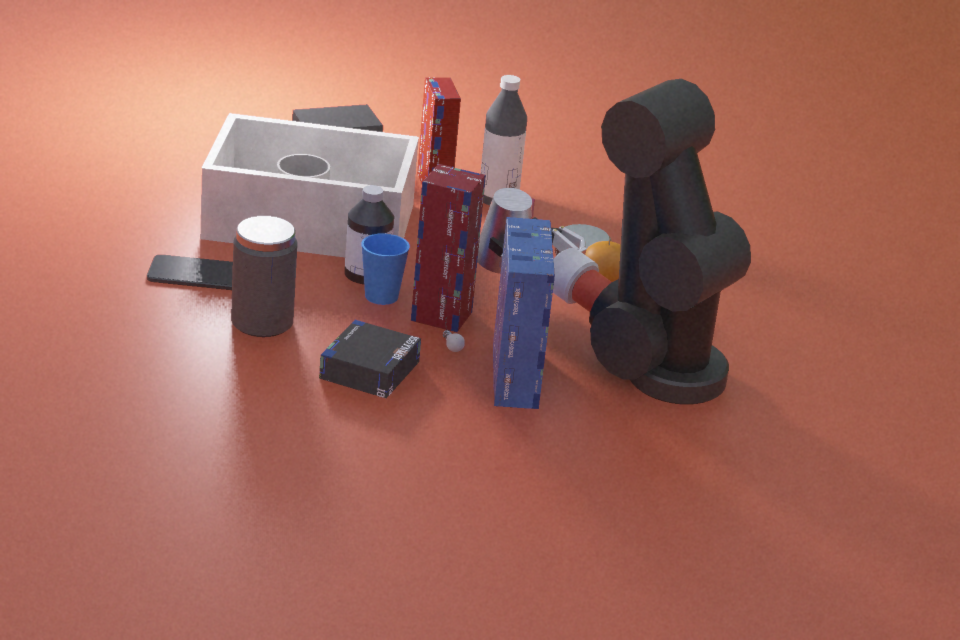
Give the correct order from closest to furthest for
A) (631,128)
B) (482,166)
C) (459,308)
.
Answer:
(631,128)
(459,308)
(482,166)

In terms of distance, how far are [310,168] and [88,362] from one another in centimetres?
55.6

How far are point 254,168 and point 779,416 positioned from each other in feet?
3.147

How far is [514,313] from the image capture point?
2.788 meters

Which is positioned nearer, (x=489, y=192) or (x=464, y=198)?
(x=464, y=198)

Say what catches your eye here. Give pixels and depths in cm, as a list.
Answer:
- box (523, 313): 278.8 cm
- cup (383, 267): 303.4 cm

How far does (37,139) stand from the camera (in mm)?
3445

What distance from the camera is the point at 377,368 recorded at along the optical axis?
111.93 inches

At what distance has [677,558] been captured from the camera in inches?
102.14

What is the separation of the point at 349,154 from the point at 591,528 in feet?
3.022

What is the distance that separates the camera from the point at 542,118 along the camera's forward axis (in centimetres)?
369.3

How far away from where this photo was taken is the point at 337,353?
2868 mm

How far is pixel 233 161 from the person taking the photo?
3333 mm

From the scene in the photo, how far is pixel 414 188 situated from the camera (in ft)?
10.964

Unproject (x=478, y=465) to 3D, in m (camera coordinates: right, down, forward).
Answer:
(-0.002, 0.188, 2.733)

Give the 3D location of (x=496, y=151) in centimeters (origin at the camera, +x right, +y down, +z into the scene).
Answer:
(2.6, -26.6, 333.3)

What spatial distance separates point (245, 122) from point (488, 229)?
1.590 ft

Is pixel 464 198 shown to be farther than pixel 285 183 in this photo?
No
